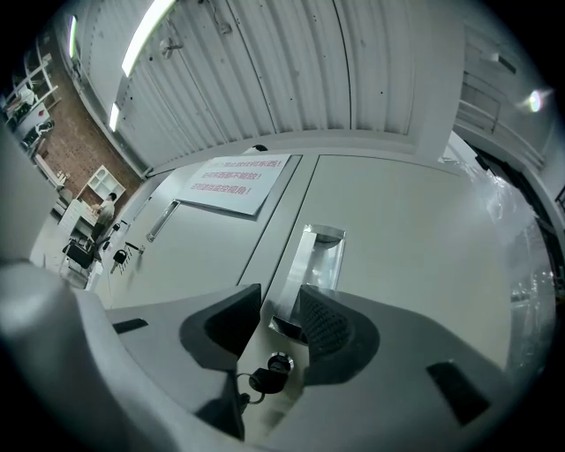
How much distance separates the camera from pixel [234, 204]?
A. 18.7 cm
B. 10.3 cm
A
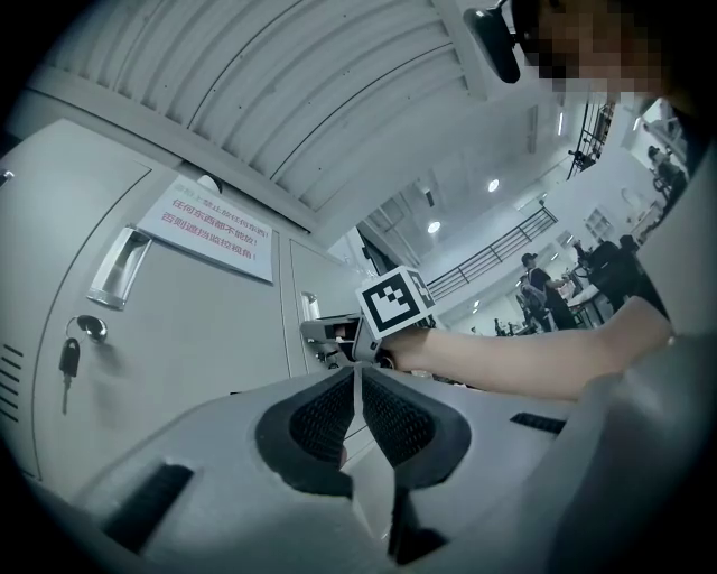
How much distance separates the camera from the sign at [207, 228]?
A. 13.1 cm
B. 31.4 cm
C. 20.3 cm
C
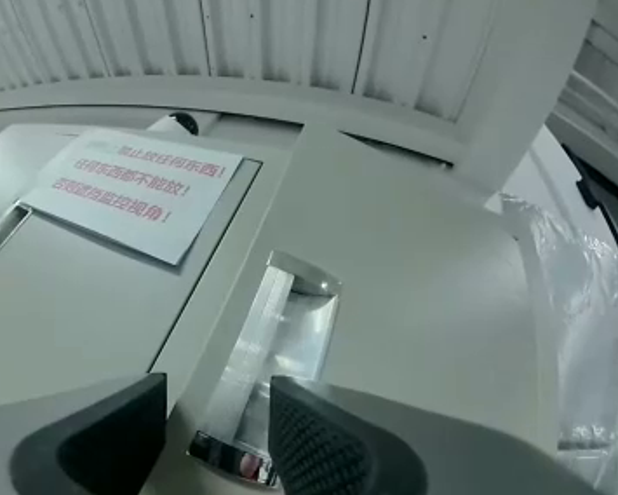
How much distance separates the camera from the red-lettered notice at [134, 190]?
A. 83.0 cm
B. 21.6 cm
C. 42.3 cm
B
